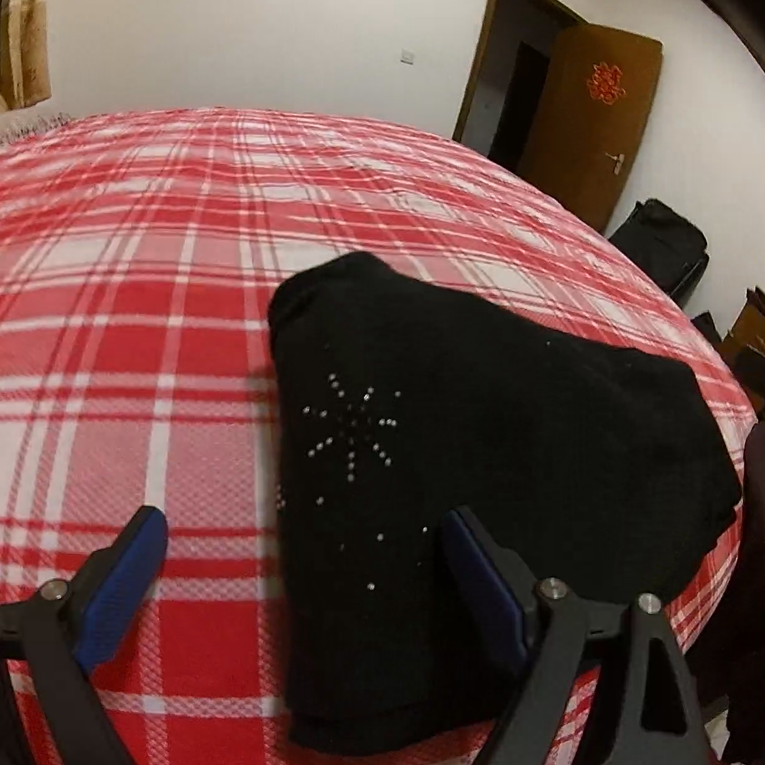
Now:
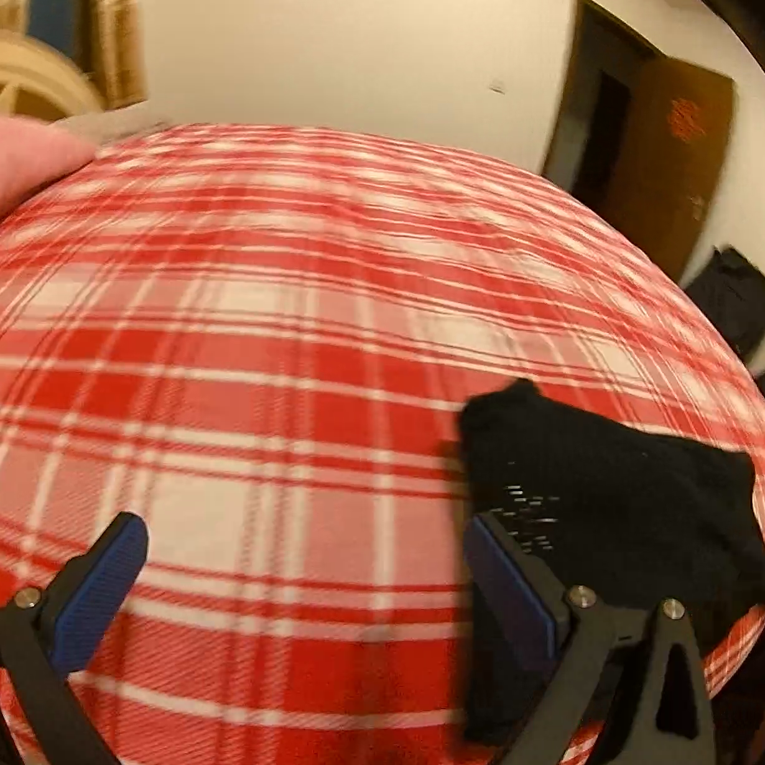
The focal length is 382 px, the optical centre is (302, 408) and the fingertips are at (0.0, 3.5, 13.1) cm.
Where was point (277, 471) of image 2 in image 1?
[50, 407]
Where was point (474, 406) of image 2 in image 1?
[285, 290]
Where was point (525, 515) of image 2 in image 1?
[346, 414]
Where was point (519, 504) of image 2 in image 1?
[337, 401]
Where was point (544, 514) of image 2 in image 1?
[379, 414]
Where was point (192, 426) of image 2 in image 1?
out of view
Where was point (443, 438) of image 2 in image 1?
[252, 357]
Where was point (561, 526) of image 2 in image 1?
[410, 433]
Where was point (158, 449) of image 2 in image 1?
out of view
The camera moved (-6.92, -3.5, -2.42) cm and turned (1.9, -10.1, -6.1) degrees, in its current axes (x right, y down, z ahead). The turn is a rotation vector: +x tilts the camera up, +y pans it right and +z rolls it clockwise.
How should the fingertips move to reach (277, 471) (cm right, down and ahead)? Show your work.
Match in image 1: (50, 407)
Lens distortion: too large to triangulate
Depth by eye ~ 17.8 cm
Right of the camera = (x - centre x) * depth / focal length = (277 - 302) * 17.8 / 382 = -1.2 cm
Down from the camera = (y - centre y) * depth / focal length = (471 - 408) * 17.8 / 382 = 2.9 cm
Offset = (right, down, depth) - fingertips = (-1.2, 2.9, 17.8) - (0.0, 3.5, 13.1) = (-1.2, -0.6, 4.7) cm
Would closing now pinch that exact spot? no
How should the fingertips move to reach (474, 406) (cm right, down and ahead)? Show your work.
Match in image 1: (285, 290)
Lens distortion: too large to triangulate
Depth by eye ~ 18.3 cm
Right of the camera ~ 8.9 cm
Down from the camera ~ -0.1 cm
Offset = (right, down, depth) - fingertips = (8.9, -0.1, 18.3) - (0.0, 3.5, 13.1) = (8.9, -3.6, 5.2) cm
Would closing now pinch that exact spot? no
